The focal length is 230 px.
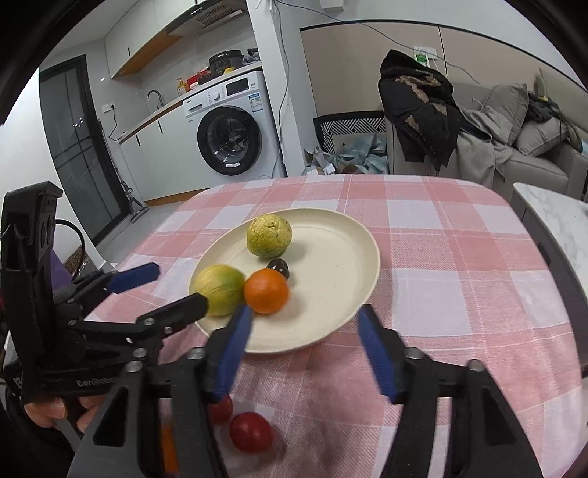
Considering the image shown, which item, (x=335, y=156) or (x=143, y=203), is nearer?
(x=335, y=156)

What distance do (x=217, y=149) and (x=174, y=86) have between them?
1.39 meters

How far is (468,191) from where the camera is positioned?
32.0 cm

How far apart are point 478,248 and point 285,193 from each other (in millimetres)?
347

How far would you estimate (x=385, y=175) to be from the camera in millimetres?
406

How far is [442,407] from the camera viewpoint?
10.8cm

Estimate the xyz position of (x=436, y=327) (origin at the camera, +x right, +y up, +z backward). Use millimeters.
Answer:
(119, -66, -168)

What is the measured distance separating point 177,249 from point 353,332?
0.30 metres

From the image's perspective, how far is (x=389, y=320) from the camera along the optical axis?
0.598 feet

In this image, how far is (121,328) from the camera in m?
0.10

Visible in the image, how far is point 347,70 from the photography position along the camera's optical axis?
142.8cm

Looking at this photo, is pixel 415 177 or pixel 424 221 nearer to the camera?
pixel 424 221

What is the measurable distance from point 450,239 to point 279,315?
229 millimetres

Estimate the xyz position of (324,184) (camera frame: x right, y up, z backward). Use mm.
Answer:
(40, 135, -426)

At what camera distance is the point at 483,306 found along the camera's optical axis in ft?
0.56

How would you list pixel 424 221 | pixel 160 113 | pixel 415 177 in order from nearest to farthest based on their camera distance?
pixel 424 221 < pixel 415 177 < pixel 160 113

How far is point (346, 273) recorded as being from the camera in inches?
9.22

